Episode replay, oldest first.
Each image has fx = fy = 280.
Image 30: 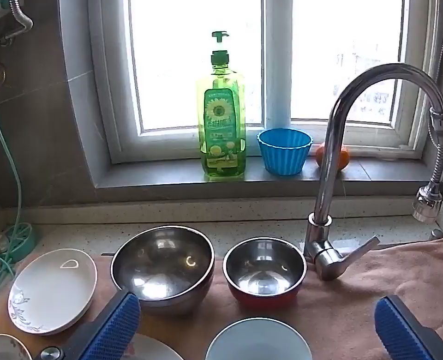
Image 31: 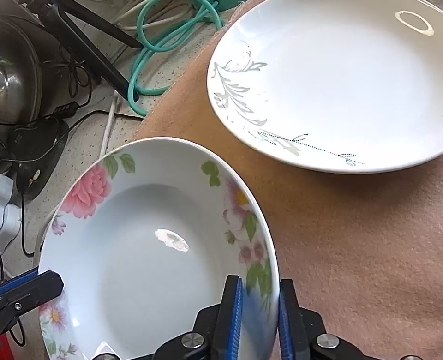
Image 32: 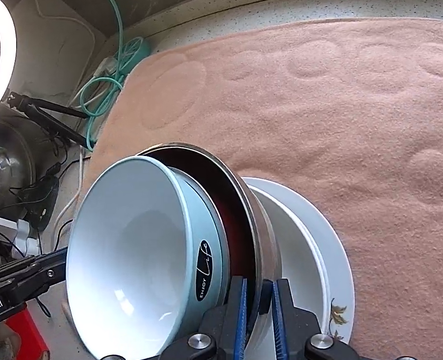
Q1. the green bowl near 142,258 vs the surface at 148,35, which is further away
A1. surface at 148,35

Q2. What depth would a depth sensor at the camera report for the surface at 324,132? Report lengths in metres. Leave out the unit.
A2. 0.243

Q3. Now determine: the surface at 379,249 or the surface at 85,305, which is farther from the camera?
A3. surface at 379,249

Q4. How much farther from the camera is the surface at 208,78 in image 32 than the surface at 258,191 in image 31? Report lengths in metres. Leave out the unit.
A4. 0.192

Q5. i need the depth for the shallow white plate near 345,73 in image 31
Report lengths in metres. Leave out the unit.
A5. 0.174

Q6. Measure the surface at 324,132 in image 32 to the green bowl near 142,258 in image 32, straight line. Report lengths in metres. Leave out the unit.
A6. 0.184

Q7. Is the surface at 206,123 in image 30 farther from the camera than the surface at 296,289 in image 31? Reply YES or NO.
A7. YES

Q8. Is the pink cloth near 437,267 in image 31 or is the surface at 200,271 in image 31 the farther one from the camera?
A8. surface at 200,271 in image 31

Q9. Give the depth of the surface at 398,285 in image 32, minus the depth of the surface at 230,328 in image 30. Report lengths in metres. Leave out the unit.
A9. -0.111

